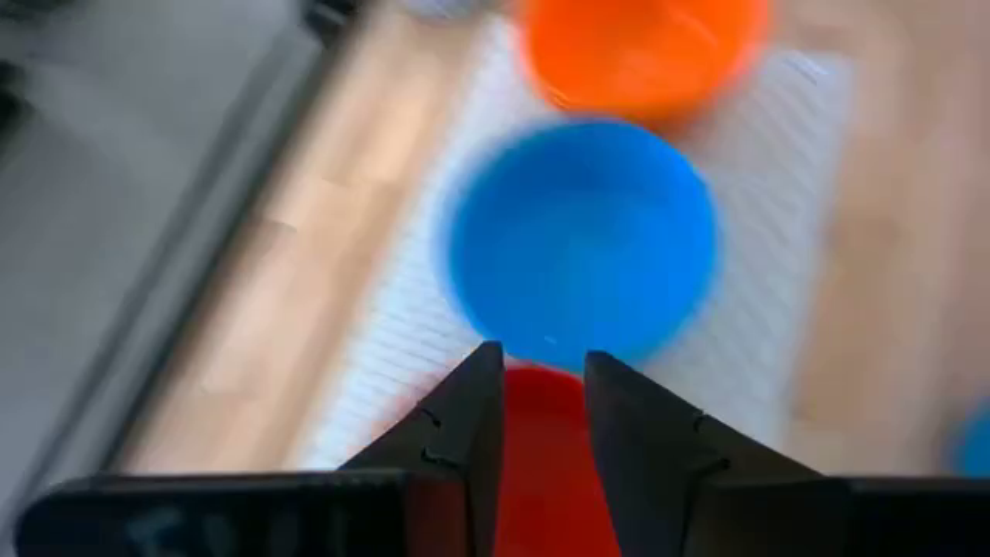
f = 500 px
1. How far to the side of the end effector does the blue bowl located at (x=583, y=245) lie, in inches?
From here, 1.3 inches right.
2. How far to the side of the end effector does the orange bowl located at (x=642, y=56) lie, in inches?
From here, 2.9 inches right.
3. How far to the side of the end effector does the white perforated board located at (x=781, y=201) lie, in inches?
From here, 8.4 inches right.
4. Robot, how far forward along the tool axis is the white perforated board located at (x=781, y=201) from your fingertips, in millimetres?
299 millimetres ahead.
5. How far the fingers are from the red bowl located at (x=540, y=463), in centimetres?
Something like 12.4 centimetres.
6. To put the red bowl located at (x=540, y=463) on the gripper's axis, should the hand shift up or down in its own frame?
You'd move down.
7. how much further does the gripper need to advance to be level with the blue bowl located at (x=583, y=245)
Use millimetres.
Something like 159 millimetres.
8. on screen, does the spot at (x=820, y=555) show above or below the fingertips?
The spot at (x=820, y=555) appears below the fingertips in the photo.
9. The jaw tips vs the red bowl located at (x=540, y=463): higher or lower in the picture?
In the picture, the jaw tips appear higher than the red bowl located at (x=540, y=463).
